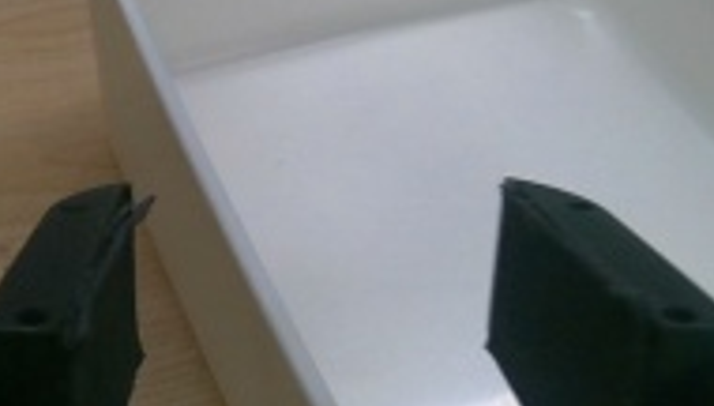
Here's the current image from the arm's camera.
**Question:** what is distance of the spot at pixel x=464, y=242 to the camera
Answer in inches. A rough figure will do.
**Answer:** around 9in

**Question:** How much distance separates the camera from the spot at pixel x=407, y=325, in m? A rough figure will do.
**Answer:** around 0.22m

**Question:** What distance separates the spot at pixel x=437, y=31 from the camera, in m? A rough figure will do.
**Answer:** around 0.28m

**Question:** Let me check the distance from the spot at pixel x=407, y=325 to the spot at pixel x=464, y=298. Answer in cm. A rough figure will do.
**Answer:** around 2cm

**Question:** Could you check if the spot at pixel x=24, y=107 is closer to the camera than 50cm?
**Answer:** yes

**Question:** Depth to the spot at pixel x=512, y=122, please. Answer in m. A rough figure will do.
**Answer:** around 0.26m

